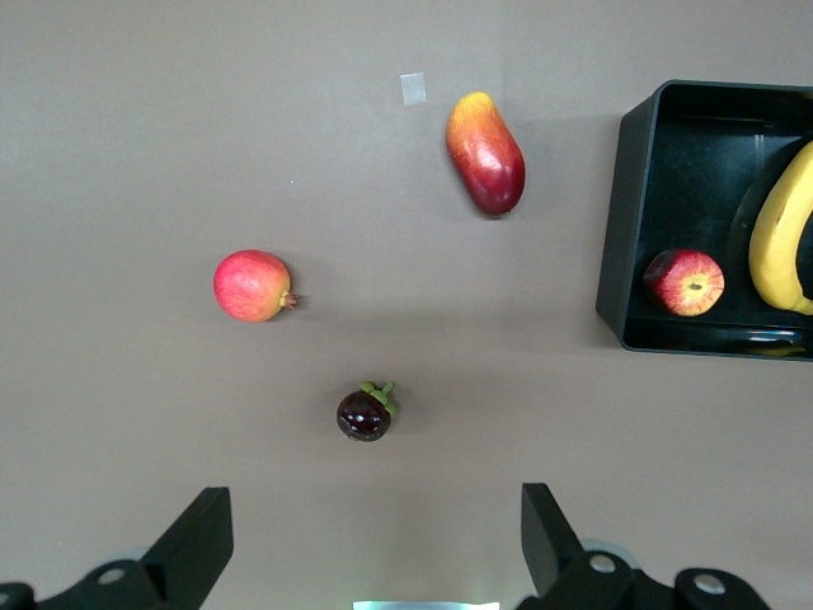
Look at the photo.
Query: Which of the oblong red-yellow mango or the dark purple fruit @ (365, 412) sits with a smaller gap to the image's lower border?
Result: the dark purple fruit
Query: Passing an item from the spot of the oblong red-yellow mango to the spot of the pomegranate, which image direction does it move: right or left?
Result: left
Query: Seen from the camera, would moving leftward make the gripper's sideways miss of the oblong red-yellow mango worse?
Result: yes
